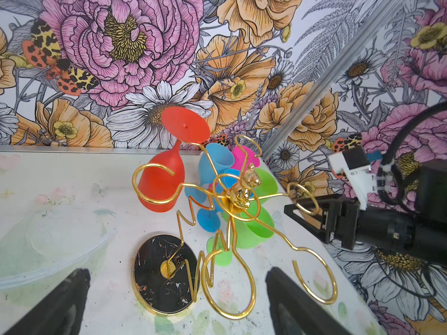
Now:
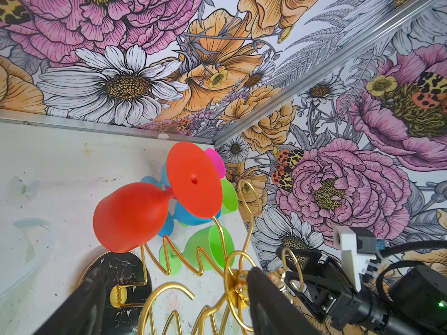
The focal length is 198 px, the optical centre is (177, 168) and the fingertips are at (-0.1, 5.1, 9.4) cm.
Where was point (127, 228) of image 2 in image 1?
[154, 180]
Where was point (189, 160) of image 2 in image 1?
[182, 115]
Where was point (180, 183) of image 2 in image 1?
[176, 129]
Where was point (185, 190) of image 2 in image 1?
[180, 133]
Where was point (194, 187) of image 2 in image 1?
[186, 130]
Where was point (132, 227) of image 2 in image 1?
[157, 179]
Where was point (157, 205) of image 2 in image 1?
[172, 159]
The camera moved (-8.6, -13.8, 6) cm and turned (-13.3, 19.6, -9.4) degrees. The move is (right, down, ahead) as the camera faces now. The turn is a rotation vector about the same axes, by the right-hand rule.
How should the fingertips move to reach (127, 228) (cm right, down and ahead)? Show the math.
Same point in image 1: (154, 180)
Lens distortion: small
With the camera's turn undone = (154, 180) rotated by (13.3, -19.6, 9.4) degrees = (81, 122)
Disparity in y = 122 - 228 = -106 px
Pixels from centre = 122 - 168 = -46 px
Depth = (focal length * move down - pixels from centre * move ahead) / disparity = (198 * (-13.8) - (-46) * 6) / (-106) = (-2732.4 - (-276)) / (-106) = -2456.4 / (-106) = 23.2 cm
Right of the camera ≈ -5.9 cm
Down from the camera ≈ 6.6 cm
Offset = (right, down, depth) - fingertips = (-5.9, 6.6, 23.2) - (-0.1, 5.1, 9.4) = (-5.8, 1.5, 13.8) cm
Is that point where the fingertips would close? no
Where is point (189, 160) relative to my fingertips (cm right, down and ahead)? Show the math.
Same point in image 1: (182, 115)
Lens distortion: small
With the camera's turn undone = (182, 115) rotated by (13.3, -19.6, 9.4) degrees = (123, 53)
Disparity in y = 53 - 160 = -107 px
Pixels from centre = 53 - 168 = -115 px
Depth = (focal length * move down - pixels from centre * move ahead) / disparity = (198 * (-13.8) - (-115) * 6) / (-107) = (-2732.4 - (-690)) / (-107) = -2042.4 / (-107) = 19.1 cm
Right of the camera = (x - centre x) * depth / focal length = (189 - 177) * 19.1 / 198 = 1.2 cm
Down from the camera = (y - centre y) * depth / focal length = (160 - 168) * 19.1 / 198 = -0.8 cm
Offset = (right, down, depth) - fingertips = (1.2, -0.8, 19.1) - (-0.1, 5.1, 9.4) = (1.3, -5.9, 9.7) cm
Is that point where the fingertips would close? no
